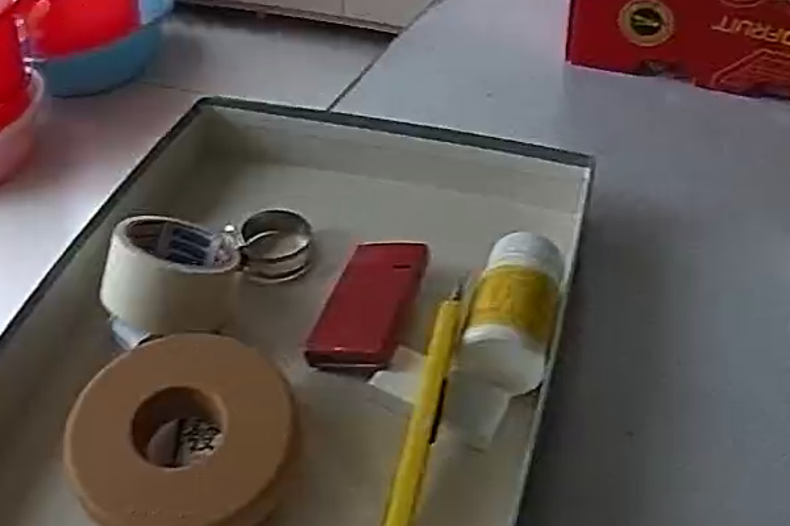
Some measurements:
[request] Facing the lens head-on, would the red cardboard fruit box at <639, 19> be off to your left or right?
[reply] left
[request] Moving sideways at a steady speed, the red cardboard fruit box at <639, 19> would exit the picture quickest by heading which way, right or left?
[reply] right
